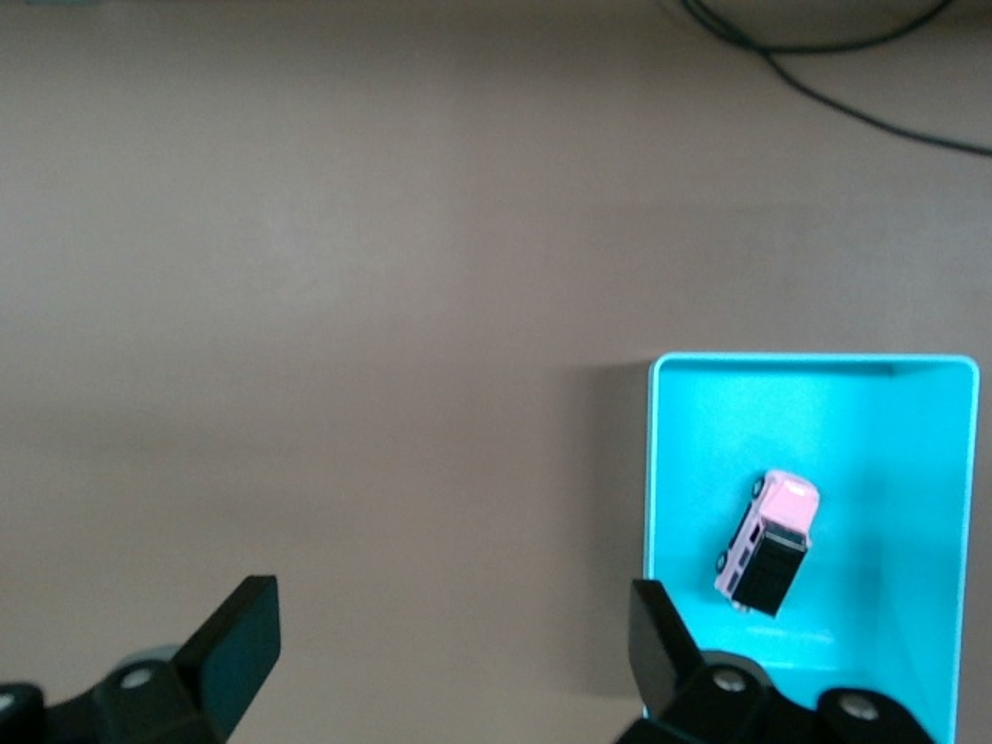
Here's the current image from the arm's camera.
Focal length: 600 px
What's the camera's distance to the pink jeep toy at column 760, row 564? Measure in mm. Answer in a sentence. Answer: The camera sees the pink jeep toy at column 760, row 564 at a depth of 521 mm.
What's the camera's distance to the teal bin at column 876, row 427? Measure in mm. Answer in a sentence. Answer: The camera sees the teal bin at column 876, row 427 at a depth of 553 mm.
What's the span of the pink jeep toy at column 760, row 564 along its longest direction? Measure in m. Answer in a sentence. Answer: The longest measurement of the pink jeep toy at column 760, row 564 is around 0.130 m.
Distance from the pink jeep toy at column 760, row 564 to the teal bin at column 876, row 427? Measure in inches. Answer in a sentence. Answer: The actual distance between the teal bin at column 876, row 427 and the pink jeep toy at column 760, row 564 is close to 6.8 in.
